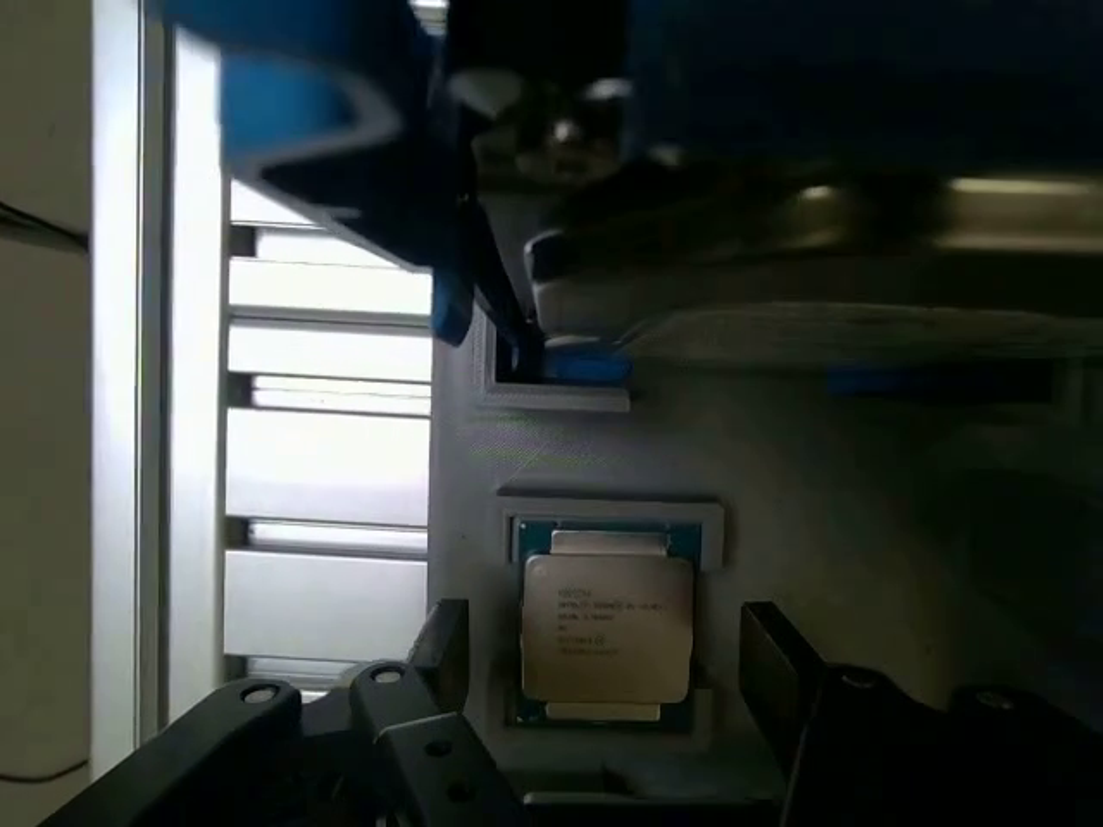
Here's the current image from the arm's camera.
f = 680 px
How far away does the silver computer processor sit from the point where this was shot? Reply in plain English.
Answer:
The camera's distance to the silver computer processor comes out to 0.162 metres.
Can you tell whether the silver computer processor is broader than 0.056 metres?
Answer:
No.
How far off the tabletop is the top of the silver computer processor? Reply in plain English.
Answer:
Measured up from the tabletop, the highest point of the silver computer processor is at 0.018 metres.
